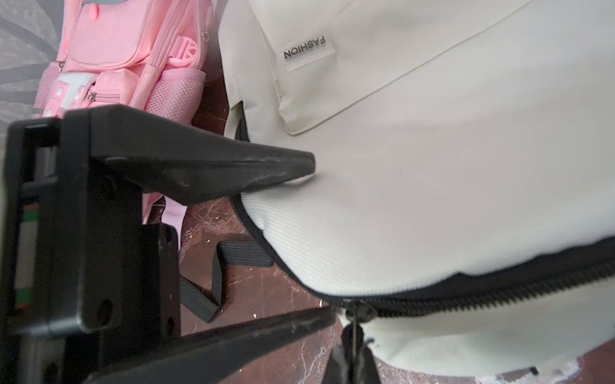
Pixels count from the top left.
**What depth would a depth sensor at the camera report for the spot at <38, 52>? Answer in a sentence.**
From where the picture was taken, the spot at <38, 52> is about 65.7 cm away.

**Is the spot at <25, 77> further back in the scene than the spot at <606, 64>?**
yes

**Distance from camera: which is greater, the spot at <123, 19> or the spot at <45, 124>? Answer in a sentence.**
Looking at the spot at <123, 19> and the spot at <45, 124>, the one further back is the spot at <123, 19>.

